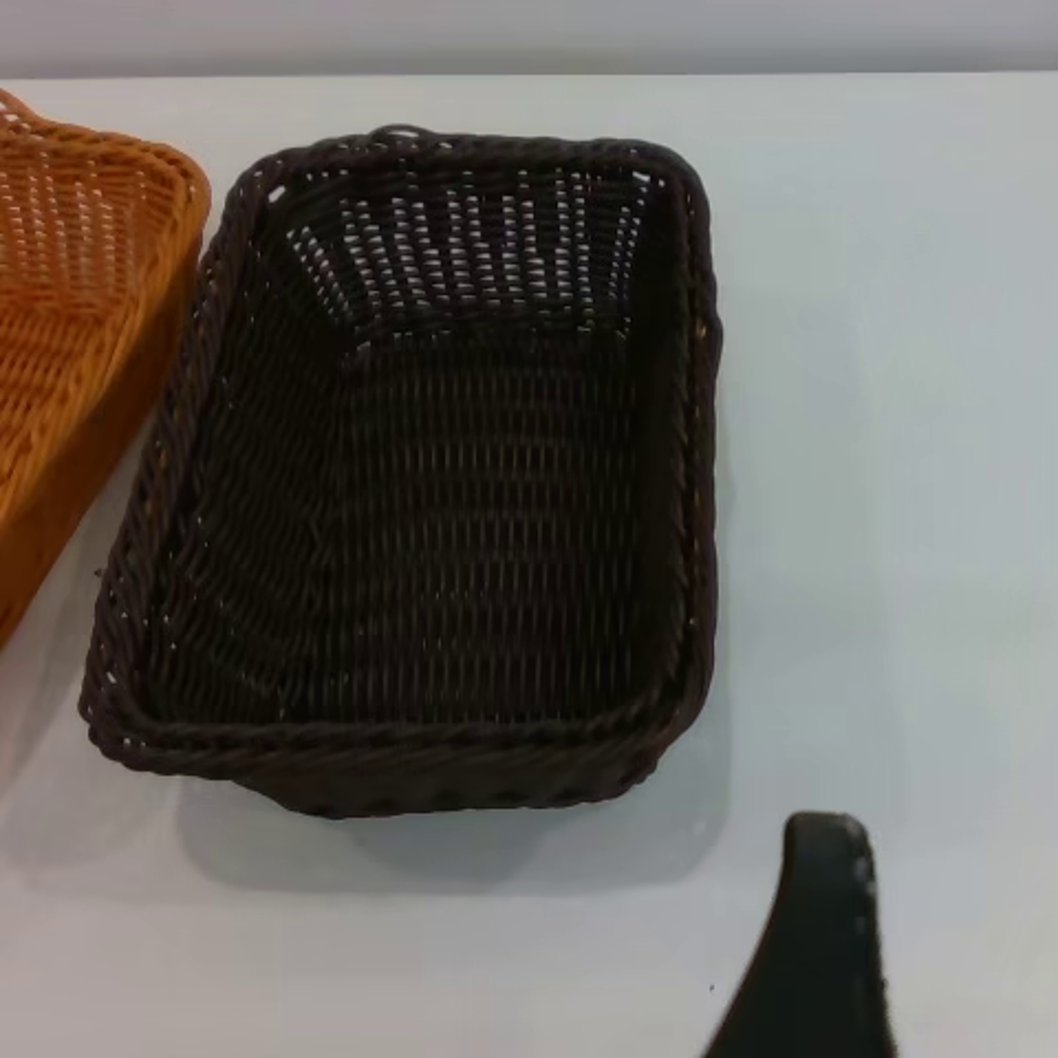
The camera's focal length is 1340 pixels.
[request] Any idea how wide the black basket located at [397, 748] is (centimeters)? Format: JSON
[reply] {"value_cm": 20.3}
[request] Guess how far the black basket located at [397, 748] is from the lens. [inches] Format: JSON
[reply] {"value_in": 16.4}
